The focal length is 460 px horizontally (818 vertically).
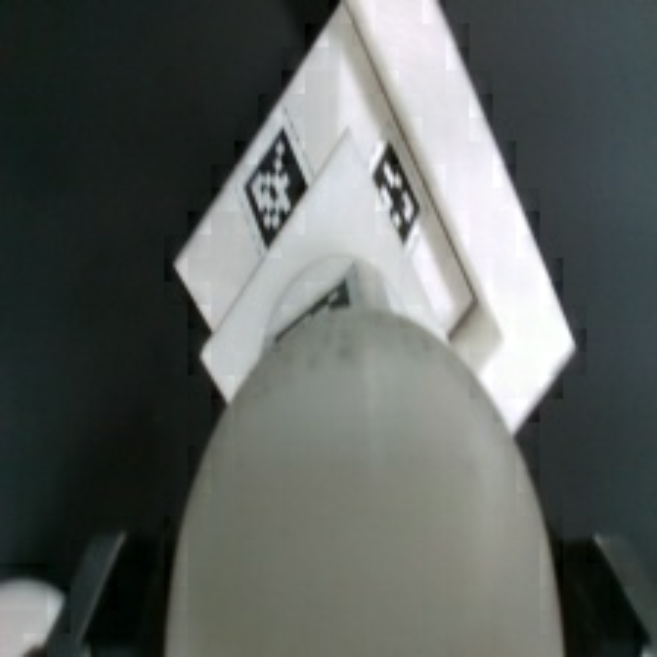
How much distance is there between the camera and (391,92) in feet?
0.526

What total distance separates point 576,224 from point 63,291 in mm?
216

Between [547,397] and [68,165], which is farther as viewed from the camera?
[547,397]

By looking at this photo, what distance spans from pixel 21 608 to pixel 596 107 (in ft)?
0.907

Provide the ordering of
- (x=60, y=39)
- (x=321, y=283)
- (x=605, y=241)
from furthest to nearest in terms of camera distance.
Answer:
(x=605, y=241)
(x=60, y=39)
(x=321, y=283)

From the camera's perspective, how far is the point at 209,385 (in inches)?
7.95

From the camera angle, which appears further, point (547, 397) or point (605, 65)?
point (547, 397)

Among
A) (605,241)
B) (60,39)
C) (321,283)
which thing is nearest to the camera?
(321,283)

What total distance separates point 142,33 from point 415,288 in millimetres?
120

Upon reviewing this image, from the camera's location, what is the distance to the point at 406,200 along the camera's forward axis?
0.178m

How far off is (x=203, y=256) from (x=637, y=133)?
181mm

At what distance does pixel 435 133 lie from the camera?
16.0 cm

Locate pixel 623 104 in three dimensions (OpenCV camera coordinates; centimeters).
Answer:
(12.0, -5.1, 19.2)

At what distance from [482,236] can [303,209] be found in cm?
7.4

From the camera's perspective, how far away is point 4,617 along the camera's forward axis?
0.207 m

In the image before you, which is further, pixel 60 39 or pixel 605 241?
pixel 605 241

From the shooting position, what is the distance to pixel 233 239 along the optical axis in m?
0.177

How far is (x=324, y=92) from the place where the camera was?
0.171m

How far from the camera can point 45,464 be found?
204 millimetres

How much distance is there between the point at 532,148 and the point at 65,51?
186 mm

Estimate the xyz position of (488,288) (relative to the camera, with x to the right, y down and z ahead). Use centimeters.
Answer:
(5.7, -0.7, 17.1)

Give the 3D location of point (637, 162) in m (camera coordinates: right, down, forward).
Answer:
(0.129, -0.038, 0.196)

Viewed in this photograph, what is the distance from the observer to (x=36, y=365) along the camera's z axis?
196 mm
